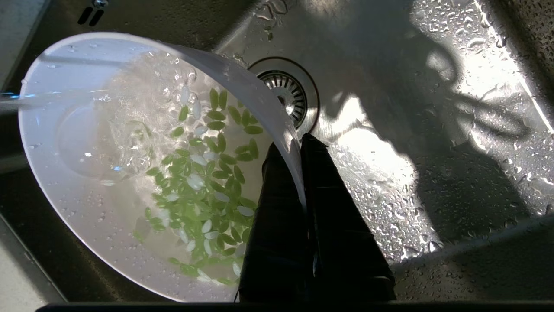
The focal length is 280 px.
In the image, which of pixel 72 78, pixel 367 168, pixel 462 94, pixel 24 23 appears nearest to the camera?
pixel 72 78

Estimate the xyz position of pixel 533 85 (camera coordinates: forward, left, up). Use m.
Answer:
(0.248, -0.232, 0.066)

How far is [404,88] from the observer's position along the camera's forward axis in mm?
284

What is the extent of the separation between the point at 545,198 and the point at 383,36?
0.230 metres

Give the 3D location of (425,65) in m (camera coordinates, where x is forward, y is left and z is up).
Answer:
(0.269, -0.145, 0.091)

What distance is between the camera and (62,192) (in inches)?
5.82

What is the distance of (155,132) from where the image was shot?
0.150 meters

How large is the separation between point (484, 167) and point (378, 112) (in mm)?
122

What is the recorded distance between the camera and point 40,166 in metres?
0.142

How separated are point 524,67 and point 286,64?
8.86 inches

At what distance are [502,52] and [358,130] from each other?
14.6 centimetres

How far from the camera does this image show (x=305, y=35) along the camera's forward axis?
29.9 cm

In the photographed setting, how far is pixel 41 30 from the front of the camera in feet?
0.609

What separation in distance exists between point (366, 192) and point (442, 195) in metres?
0.081

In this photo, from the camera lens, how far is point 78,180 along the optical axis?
15.4 cm

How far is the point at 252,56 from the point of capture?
32.7 cm

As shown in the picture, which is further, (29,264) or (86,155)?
(29,264)

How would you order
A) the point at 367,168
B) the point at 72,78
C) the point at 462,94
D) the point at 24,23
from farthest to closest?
the point at 367,168
the point at 462,94
the point at 24,23
the point at 72,78

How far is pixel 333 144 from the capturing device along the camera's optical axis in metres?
0.333

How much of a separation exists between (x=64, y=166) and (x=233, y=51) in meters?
0.236

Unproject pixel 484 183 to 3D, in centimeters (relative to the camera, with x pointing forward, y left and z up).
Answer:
(29.0, -21.9, -2.7)

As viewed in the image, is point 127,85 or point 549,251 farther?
point 549,251
